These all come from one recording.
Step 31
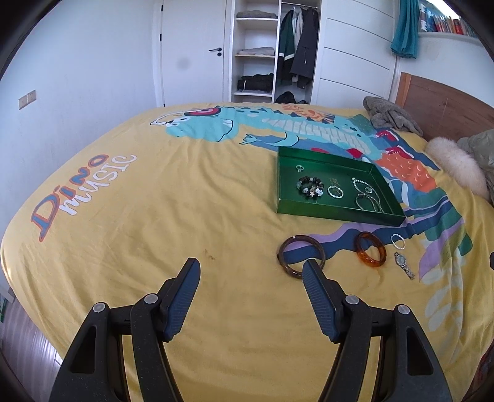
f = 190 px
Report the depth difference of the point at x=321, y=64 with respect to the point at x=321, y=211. 79.8 centimeters
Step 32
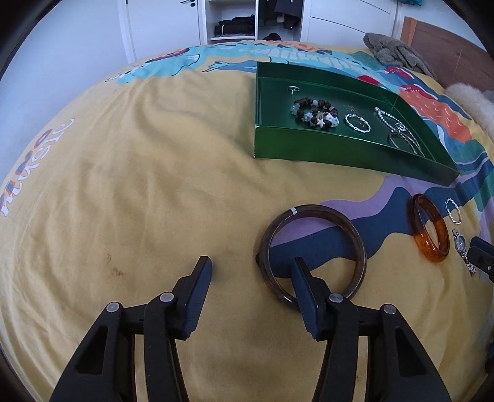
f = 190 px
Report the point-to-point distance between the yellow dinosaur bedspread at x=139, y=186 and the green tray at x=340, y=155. 18.4 centimeters
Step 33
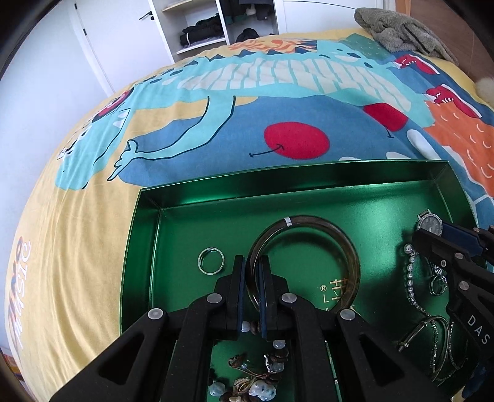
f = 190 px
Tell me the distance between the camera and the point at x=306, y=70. 26.6 centimeters
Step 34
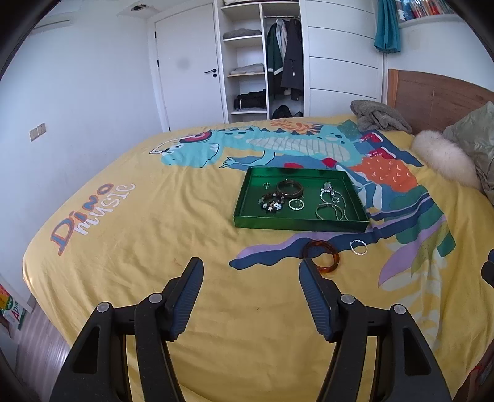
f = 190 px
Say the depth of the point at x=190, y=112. 215.5 centimeters
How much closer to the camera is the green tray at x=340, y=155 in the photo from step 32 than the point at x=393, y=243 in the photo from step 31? 15.3 centimeters
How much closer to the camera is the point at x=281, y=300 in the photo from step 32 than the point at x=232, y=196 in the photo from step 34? 40.4 centimeters
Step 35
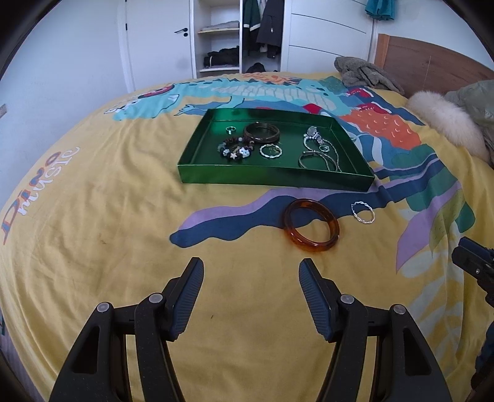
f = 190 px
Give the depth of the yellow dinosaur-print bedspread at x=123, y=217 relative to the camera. 23.1 centimeters
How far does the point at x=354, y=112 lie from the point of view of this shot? 48.9 centimeters
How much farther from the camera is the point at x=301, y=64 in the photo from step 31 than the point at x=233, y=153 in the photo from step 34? 44.8 centimeters
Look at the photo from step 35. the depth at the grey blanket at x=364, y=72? 56.5 centimeters
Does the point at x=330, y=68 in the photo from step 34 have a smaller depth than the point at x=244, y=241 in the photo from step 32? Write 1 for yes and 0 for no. 0
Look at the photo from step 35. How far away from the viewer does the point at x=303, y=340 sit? 14.3 centimeters
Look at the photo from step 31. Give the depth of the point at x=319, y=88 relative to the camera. 128.3 centimeters
